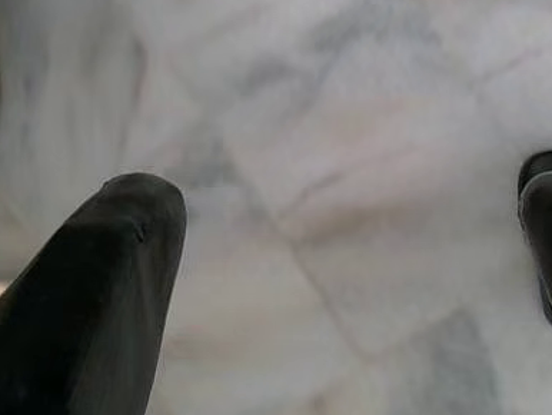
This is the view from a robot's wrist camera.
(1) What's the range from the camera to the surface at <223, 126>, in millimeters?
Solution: About 672 mm from the camera.
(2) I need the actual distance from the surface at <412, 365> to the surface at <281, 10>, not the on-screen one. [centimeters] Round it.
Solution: Somewhere around 42 cm.
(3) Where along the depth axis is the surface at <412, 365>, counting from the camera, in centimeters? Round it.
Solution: Somewhere near 65 cm.
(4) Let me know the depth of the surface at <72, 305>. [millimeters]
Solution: It's 64 mm away.
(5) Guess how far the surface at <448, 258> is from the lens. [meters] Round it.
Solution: Approximately 0.62 m.
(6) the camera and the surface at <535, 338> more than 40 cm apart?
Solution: yes
